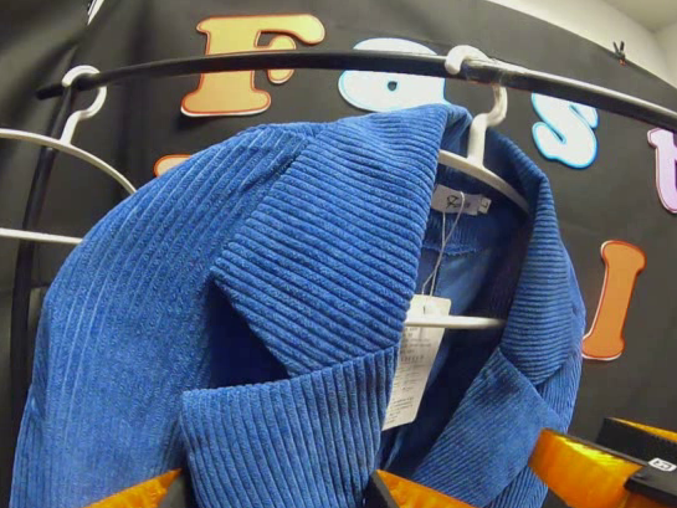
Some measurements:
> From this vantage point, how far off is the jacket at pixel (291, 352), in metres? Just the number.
0.122
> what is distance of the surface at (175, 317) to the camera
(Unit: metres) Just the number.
0.121
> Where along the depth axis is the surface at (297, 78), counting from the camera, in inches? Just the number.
27.0
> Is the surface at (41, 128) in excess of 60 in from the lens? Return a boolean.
False
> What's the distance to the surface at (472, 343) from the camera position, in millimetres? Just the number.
256
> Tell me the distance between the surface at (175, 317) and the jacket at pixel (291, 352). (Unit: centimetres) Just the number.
4.1
